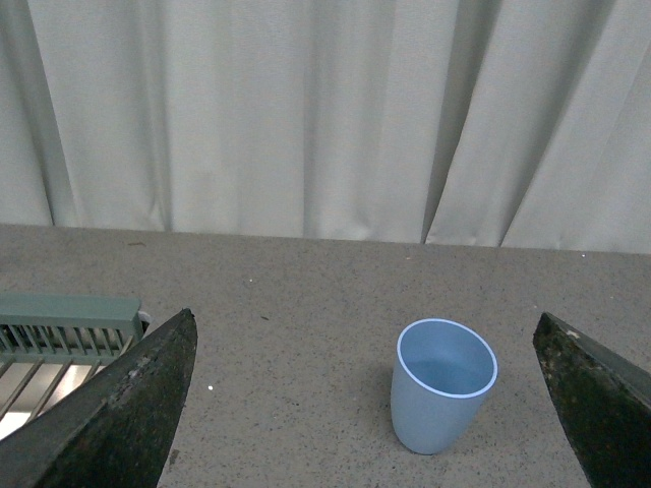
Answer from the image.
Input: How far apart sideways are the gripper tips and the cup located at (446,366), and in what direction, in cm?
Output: 10.0 cm to the right to line up with the cup located at (446,366).
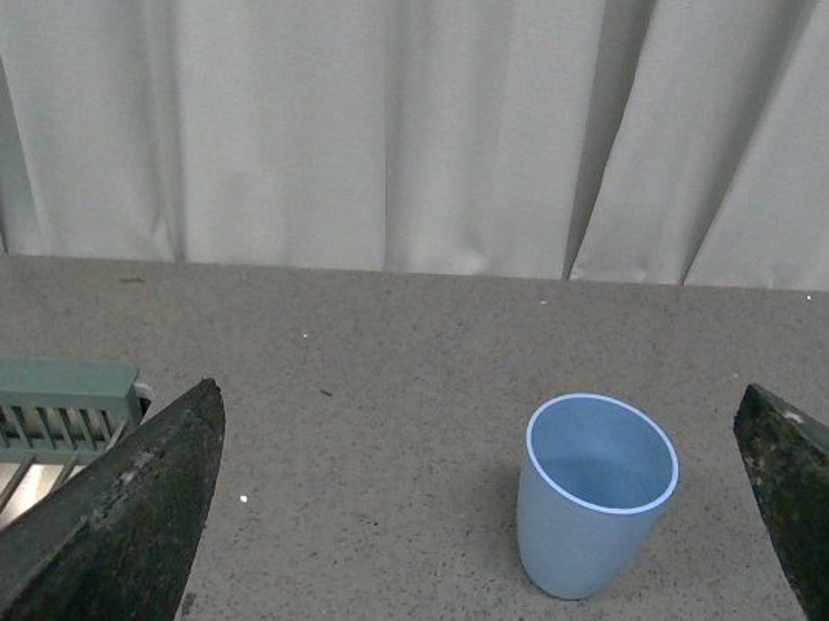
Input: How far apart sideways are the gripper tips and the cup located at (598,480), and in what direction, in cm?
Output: 9.9 cm to the right to line up with the cup located at (598,480).
